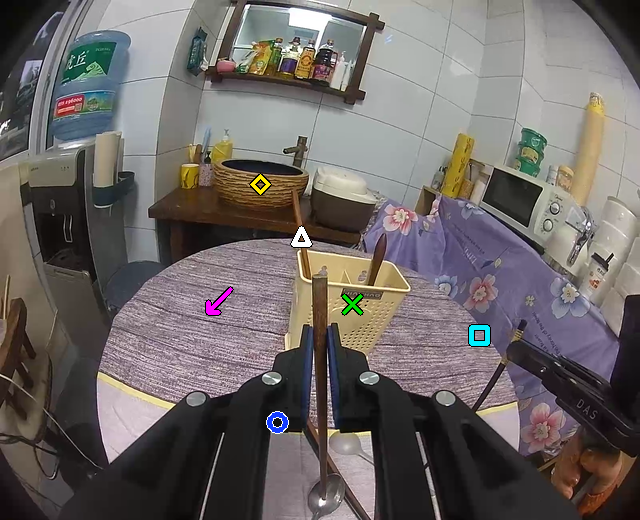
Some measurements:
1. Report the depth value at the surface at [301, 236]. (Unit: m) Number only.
0.307
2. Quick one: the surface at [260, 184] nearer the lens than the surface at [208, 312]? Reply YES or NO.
NO
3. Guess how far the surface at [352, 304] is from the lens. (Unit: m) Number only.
0.293
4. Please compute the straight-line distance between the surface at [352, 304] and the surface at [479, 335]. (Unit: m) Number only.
0.412
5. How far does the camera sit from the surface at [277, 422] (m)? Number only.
0.065
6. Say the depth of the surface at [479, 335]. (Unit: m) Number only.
0.487
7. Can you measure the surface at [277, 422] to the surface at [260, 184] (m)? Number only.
0.793
